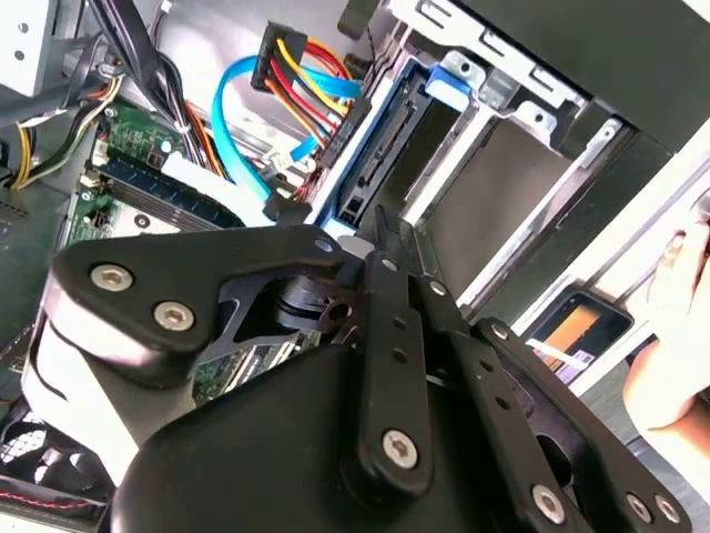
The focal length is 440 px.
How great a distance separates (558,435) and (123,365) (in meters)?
0.090

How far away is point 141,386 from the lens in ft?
0.225

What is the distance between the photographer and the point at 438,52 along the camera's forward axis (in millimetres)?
162

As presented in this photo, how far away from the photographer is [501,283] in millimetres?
191

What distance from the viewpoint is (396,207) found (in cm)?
19.5

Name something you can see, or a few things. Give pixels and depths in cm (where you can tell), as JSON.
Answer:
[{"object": "light blue cable", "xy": [222, 130]}, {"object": "disk", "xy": [383, 144], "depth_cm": 18.3}]

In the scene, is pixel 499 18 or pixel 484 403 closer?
pixel 484 403

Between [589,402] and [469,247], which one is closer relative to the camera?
[469,247]

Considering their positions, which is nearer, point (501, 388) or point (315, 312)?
point (501, 388)

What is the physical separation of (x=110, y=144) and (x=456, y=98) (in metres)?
0.267

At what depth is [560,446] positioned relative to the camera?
0.097 metres

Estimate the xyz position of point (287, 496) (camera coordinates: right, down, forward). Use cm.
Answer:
(-0.9, 3.1, 5.7)

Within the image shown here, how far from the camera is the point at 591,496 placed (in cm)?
8.5

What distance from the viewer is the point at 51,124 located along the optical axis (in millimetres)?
317

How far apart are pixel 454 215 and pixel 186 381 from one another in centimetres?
26.1

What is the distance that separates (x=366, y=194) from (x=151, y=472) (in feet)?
0.501

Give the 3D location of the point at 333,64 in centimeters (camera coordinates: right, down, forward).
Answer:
(-1.0, -9.6, 21.2)

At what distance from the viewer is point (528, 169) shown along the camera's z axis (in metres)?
0.233
